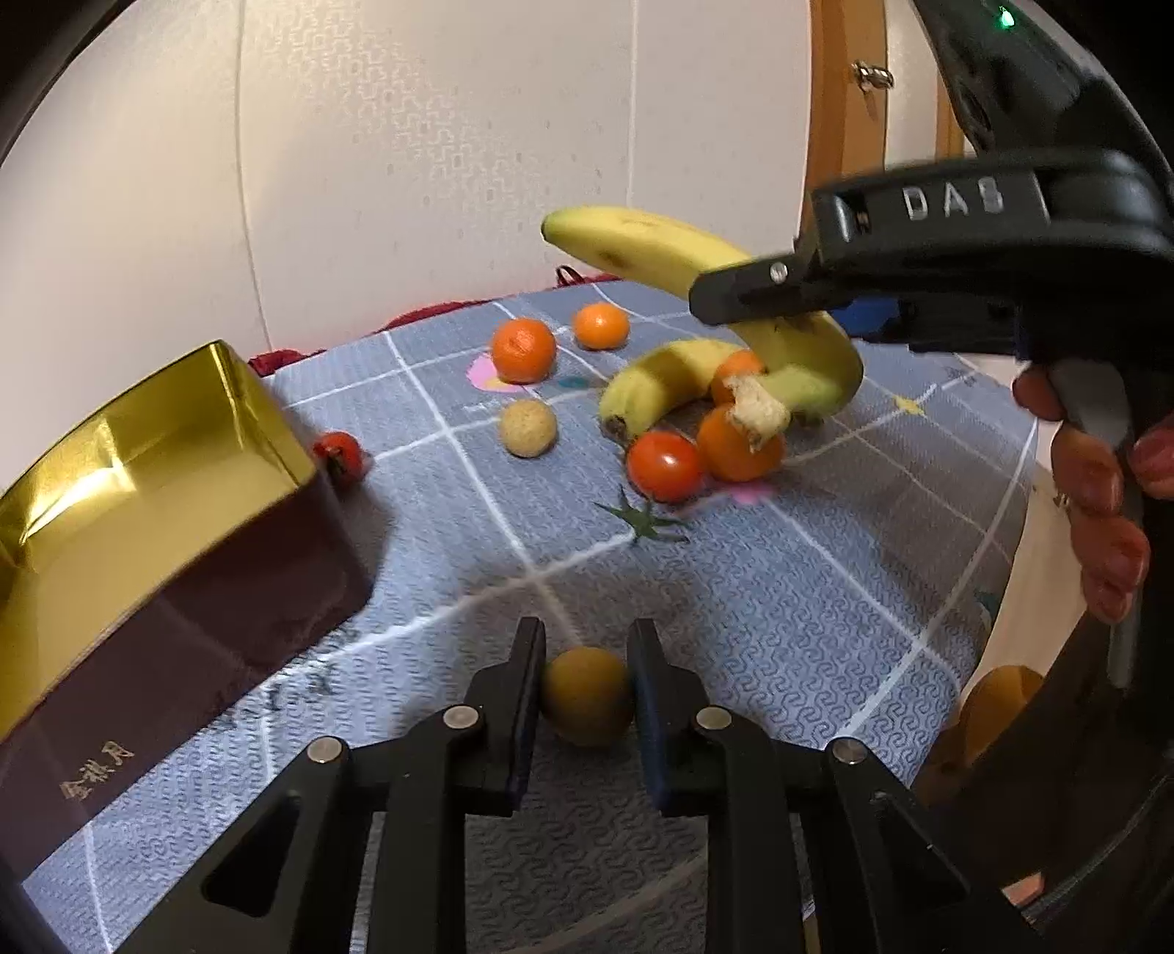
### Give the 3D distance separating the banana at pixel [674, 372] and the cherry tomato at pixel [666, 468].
Approx. 0.083 meters.

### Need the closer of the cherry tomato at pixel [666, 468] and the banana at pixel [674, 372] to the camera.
The cherry tomato.

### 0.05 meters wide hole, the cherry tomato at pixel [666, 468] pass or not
Yes.

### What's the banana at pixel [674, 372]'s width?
Approx. 0.033 meters.

